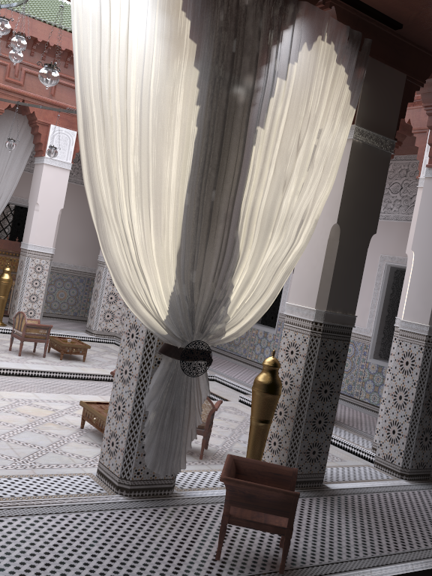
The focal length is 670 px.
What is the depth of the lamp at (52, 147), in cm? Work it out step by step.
Edge pixels: (58, 112), (55, 156)
Actual size ≈ 32.2 cm
Size in pixels = √((58 − 55)² + (156 − 112)²) = 44 px
Distance = focal length × actual size ÷ size in pixels = 670 × 32.2 ÷ 44 = 490.3 cm
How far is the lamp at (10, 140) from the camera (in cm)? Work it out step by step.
Edge pixels: (18, 102), (10, 151)
Actual size ≈ 35.7 cm
Size in pixels = √((18 − 10)² + (151 − 102)²) = 50 px
Distance = focal length × actual size ÷ size in pixels = 670 × 35.7 ÷ 50 = 478.4 cm
